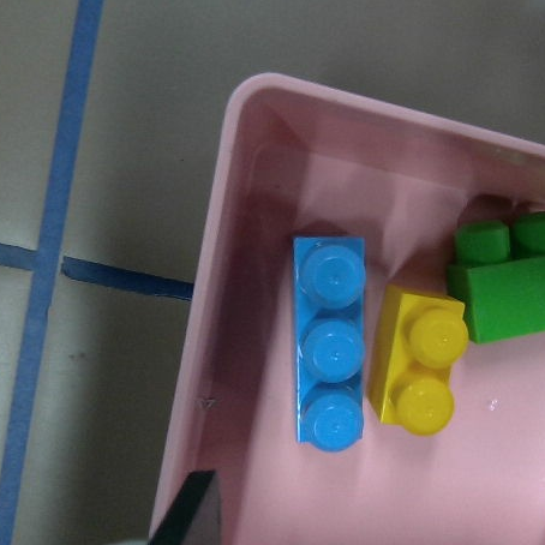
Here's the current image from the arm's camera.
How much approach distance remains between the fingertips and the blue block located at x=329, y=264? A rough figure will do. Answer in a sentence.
The axial distance from the jaws to the blue block located at x=329, y=264 is 9 centimeters.
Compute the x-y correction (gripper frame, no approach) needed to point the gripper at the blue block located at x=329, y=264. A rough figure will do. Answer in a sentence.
In the gripper's frame, pointing the fingers straight at the blue block located at x=329, y=264 calls for a shift of 2 centimeters to the left and 5 centimeters up.
